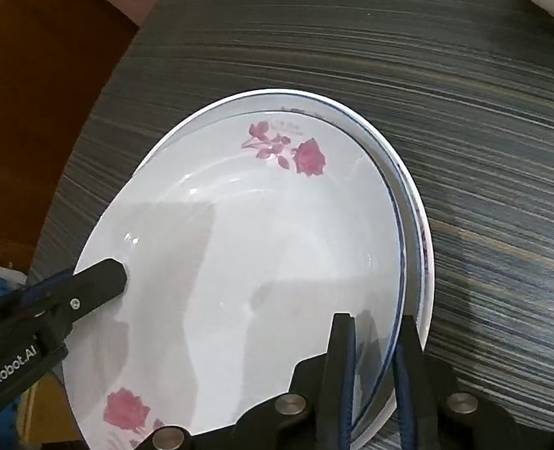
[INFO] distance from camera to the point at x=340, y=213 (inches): 6.1
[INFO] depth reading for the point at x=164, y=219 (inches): 7.9
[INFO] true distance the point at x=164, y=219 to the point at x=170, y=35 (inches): 7.7
